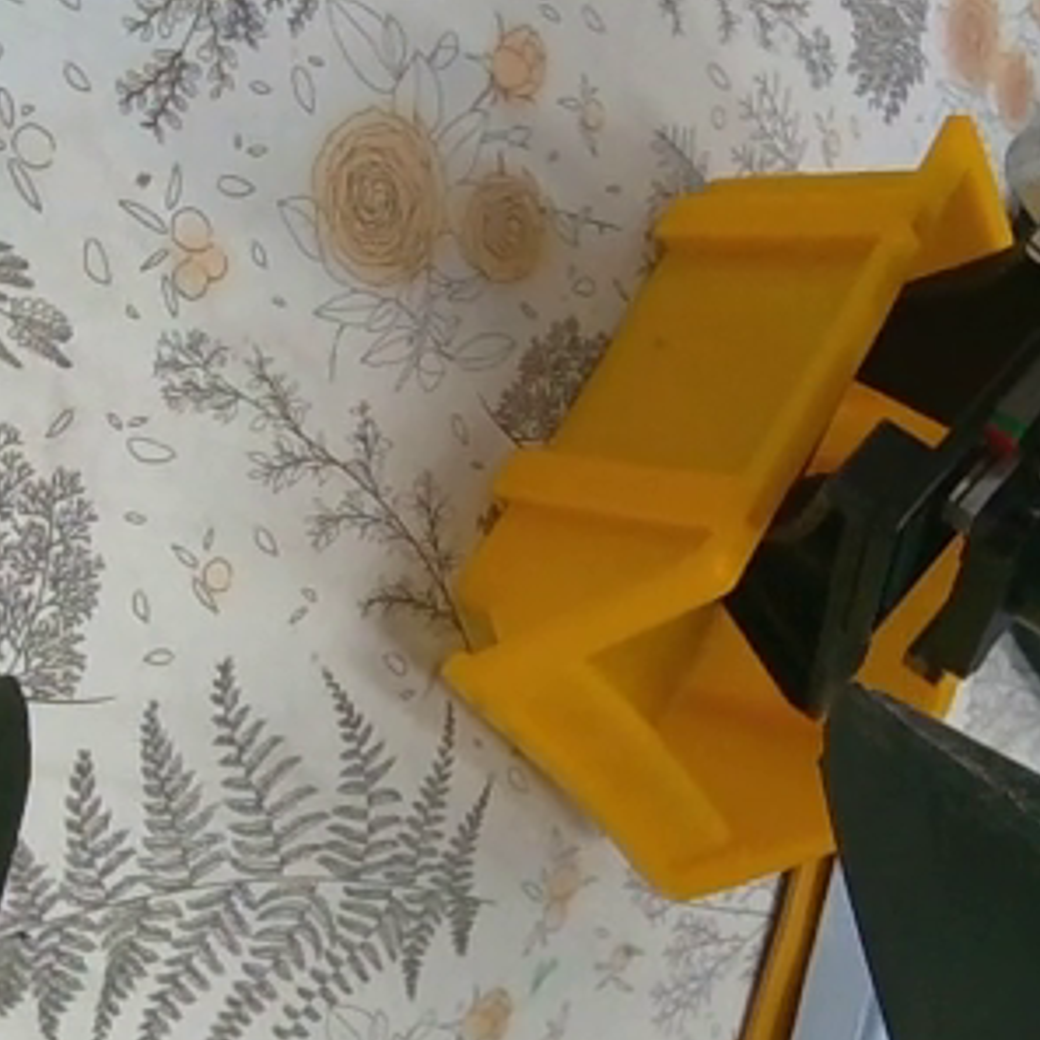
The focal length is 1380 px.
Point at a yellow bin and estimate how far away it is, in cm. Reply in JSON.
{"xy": [828, 239], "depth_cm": 33.4}
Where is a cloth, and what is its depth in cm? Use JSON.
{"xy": [1, 183], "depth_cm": 24.9}
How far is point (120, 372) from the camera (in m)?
0.271
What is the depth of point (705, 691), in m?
0.418
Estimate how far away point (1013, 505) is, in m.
0.267
